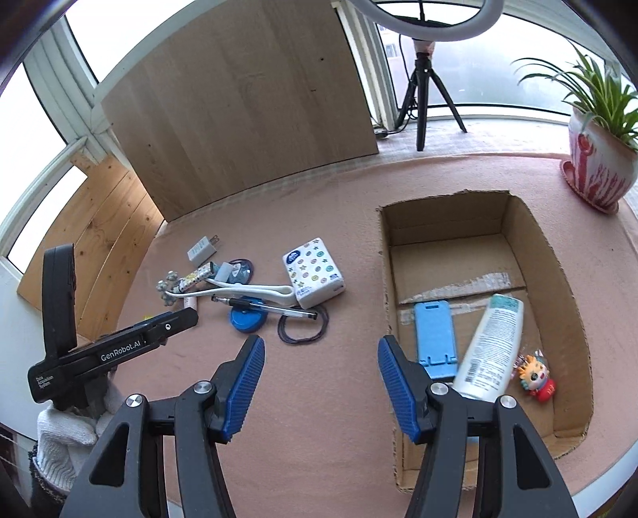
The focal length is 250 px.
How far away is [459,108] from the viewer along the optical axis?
16.81 inches

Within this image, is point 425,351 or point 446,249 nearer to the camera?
point 425,351

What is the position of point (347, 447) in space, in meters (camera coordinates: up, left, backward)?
(-0.155, -0.024, -0.182)

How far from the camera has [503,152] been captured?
0.325 metres

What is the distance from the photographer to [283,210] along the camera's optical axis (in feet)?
1.308

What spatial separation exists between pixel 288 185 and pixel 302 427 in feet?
1.304

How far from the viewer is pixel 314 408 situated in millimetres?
213

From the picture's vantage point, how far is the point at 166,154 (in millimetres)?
414

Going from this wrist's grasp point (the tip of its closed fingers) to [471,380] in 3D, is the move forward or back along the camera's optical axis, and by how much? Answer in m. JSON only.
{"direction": "forward", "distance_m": 0.020}

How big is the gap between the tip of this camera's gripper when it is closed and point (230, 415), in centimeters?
7.1

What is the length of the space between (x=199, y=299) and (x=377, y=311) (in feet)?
0.862

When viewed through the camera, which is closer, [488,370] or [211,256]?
[488,370]

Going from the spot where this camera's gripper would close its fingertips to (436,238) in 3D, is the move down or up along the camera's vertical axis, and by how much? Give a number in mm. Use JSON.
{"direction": "up", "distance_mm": 79}

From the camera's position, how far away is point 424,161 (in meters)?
0.366

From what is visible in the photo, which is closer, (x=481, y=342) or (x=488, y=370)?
(x=488, y=370)

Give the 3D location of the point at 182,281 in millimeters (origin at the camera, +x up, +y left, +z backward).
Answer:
(-10, 213, -336)

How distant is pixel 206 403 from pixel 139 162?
0.614 metres

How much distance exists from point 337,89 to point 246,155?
0.216 m

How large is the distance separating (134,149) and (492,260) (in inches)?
27.76

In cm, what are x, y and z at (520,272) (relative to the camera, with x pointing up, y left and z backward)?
(0.3, -22.0, -20.4)

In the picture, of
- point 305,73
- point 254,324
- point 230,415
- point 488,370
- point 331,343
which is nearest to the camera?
point 230,415

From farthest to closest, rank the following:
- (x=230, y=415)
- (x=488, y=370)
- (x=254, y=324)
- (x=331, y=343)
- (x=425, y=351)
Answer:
(x=254, y=324) → (x=331, y=343) → (x=425, y=351) → (x=488, y=370) → (x=230, y=415)

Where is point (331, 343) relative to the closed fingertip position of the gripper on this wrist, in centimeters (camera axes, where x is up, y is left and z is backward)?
(-3.3, -1.1, -11.7)

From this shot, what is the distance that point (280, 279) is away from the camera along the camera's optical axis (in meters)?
0.316

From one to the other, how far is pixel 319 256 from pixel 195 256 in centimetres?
23.3

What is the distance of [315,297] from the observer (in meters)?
0.261

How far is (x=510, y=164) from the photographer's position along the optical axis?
0.304 meters
